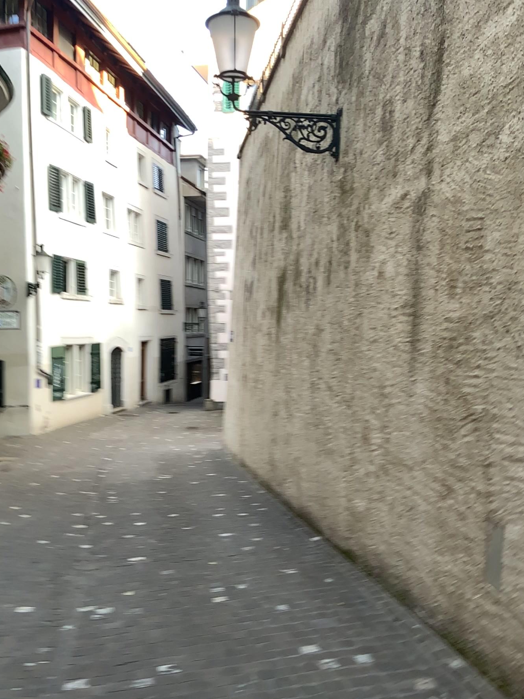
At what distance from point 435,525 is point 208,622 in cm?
144

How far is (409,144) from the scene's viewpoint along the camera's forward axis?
388cm

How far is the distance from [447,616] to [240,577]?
5.62 ft

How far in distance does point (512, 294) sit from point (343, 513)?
109 inches

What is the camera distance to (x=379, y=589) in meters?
4.17

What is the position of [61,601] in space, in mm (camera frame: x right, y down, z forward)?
(-1328, 1664, 4186)

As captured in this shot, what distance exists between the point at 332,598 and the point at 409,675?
3.59ft

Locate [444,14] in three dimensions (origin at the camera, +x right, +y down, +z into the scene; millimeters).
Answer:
(1003, -1841, 3414)

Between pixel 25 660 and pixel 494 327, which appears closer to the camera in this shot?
pixel 494 327

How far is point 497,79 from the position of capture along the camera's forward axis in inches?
110

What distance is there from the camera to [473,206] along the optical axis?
118 inches

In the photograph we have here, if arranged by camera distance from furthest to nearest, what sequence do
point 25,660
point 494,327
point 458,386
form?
1. point 25,660
2. point 458,386
3. point 494,327

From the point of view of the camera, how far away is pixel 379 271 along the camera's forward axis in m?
4.32

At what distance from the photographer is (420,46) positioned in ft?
12.3

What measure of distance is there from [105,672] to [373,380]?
2407 millimetres

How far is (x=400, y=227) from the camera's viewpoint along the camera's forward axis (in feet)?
13.0

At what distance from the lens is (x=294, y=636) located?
3.42 meters

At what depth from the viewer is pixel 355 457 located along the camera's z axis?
4.70 metres

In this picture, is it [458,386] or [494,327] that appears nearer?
[494,327]

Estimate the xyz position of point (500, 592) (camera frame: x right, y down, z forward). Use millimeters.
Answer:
(1014, 1033, 2690)

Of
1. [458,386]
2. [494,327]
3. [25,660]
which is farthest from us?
[25,660]

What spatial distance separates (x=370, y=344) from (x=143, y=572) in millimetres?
2395
